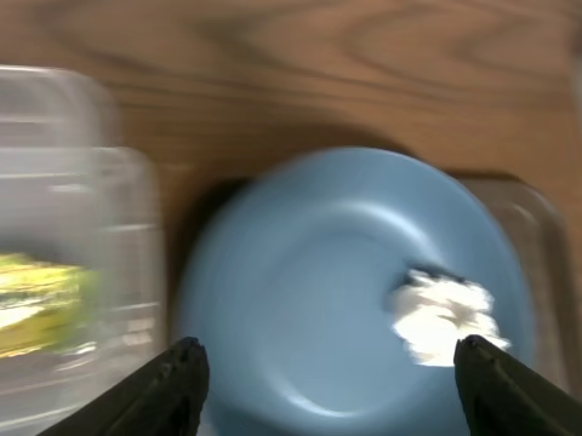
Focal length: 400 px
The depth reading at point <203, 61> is 270 mm.
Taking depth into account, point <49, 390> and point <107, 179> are 116 mm apart.
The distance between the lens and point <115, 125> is 251 mm.
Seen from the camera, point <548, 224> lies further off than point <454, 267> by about 45 mm.
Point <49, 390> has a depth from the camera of 213 mm.
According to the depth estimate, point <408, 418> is 244 mm from the camera.
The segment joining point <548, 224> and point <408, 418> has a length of 194 mm.
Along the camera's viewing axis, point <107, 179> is 241 mm out.
